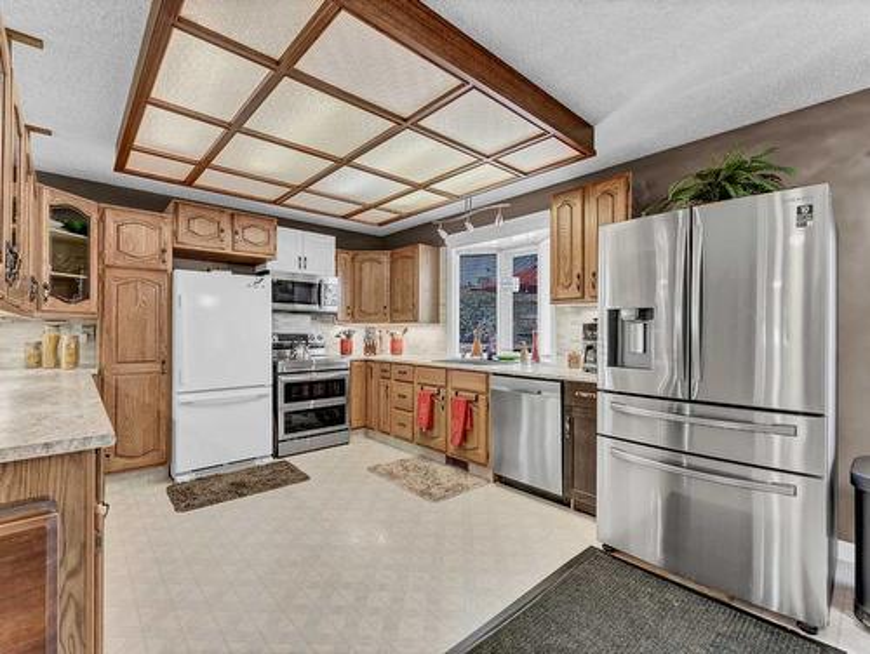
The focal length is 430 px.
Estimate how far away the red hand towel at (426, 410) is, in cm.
403.5
